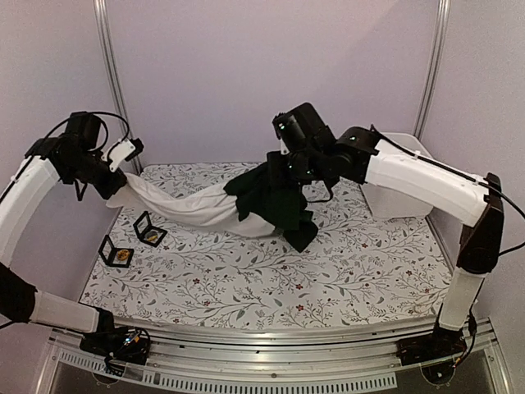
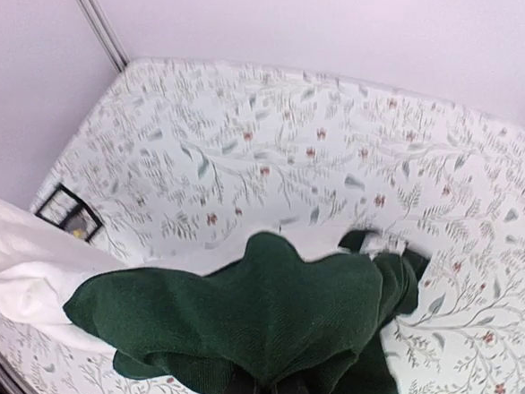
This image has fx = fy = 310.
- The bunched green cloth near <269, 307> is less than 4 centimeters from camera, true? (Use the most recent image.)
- Nope
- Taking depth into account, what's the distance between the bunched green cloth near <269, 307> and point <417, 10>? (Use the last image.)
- 45.4 centimeters
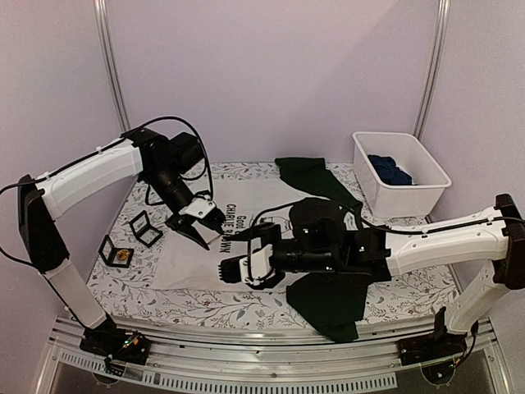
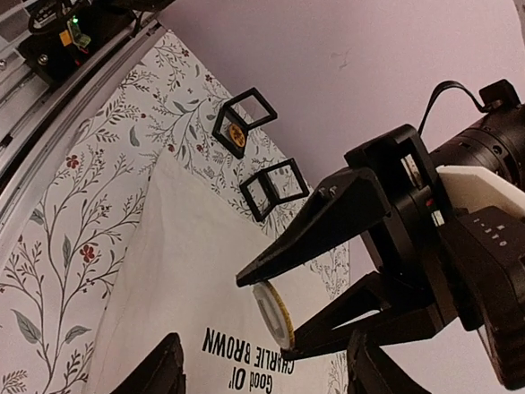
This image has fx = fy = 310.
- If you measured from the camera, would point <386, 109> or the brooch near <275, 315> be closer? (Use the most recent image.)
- The brooch near <275, 315>
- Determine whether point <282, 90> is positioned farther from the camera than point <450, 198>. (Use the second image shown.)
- Yep
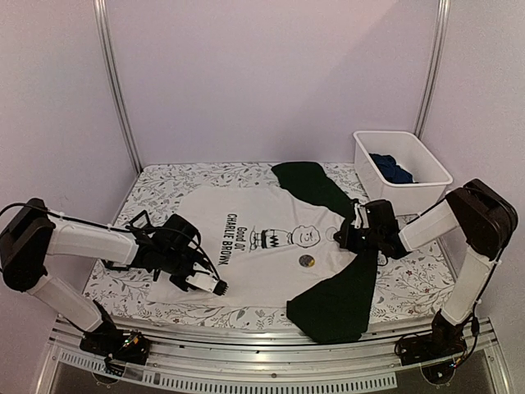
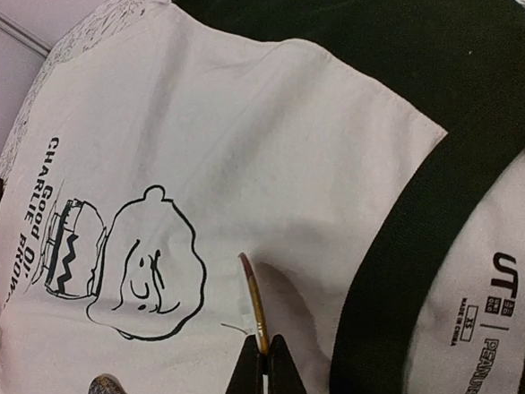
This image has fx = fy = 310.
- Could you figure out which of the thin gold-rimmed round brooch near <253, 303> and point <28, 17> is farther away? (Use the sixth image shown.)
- Point <28, 17>
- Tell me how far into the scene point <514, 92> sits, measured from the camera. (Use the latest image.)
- 8.6 centimeters
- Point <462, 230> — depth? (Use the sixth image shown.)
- 8.8 centimeters
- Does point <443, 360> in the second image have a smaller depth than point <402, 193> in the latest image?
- Nope
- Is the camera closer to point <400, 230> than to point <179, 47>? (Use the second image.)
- Yep
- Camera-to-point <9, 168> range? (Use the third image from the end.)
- 20.7 centimeters
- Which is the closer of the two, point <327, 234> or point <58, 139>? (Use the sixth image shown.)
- Point <327, 234>
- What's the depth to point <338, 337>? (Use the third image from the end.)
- 13.1 centimeters
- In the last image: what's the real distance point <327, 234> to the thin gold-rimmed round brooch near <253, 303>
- 3.7 centimeters
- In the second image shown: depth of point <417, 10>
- 34.6 centimeters
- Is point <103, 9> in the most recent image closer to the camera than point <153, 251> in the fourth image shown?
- Nope
